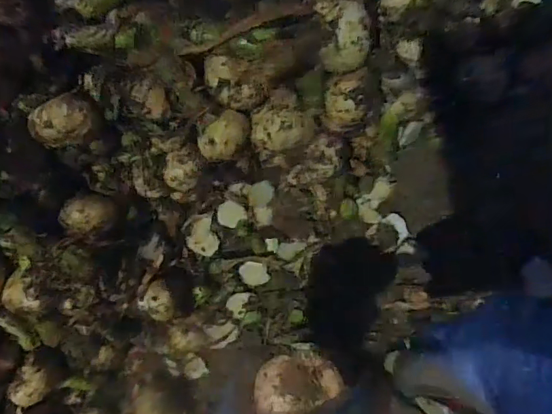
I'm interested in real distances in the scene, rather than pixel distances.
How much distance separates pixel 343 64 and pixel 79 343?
382mm

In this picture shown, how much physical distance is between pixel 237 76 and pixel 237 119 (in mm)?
35

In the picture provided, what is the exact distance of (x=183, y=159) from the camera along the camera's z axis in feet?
1.25

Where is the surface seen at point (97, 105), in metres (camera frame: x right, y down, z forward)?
(-0.143, -0.081, 0.340)

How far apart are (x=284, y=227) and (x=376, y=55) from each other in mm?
196

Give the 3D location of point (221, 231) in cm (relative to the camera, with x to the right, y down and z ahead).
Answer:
(-6.2, 2.8, 49.4)

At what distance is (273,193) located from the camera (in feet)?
1.59

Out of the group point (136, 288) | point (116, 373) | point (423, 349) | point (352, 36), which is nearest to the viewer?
point (423, 349)

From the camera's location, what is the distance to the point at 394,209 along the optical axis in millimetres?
472

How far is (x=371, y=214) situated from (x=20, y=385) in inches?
16.03

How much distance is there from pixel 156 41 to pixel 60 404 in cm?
40.9

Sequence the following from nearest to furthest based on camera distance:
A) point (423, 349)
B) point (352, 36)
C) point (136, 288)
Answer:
point (423, 349)
point (352, 36)
point (136, 288)

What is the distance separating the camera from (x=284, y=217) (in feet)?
1.57

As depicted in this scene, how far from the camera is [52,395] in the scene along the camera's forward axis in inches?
18.56

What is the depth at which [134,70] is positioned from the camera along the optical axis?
1.102 feet

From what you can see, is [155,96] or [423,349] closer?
[423,349]

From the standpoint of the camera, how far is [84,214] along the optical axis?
381 millimetres

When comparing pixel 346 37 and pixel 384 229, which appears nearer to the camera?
pixel 346 37

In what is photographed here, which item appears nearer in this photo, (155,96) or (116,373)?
(155,96)

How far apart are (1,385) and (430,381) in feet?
1.39

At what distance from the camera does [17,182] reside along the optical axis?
33.8cm

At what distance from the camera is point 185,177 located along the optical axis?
1.276 feet

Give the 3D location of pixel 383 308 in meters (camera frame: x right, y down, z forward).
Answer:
(0.111, 0.105, 0.464)
